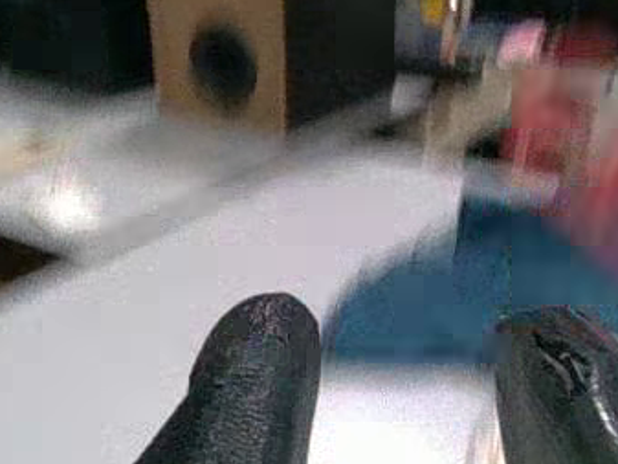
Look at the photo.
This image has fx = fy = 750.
Determine whether the surface at (424, 257) or the surface at (281, 121) is closer to the camera.
1: the surface at (424, 257)
2: the surface at (281, 121)
-> 1
Determine whether the surface at (391, 272) or the surface at (404, 112) is closer to the camera.
1: the surface at (391, 272)
2: the surface at (404, 112)
-> 1
Determine whether the surface at (217, 8) or the surface at (167, 441) is closer to the camera.
1: the surface at (167, 441)
2: the surface at (217, 8)
-> 1
Could you estimate how far the surface at (263, 19) is from the camera?
1: 88.7 centimetres
2: 144.6 centimetres
-> 1
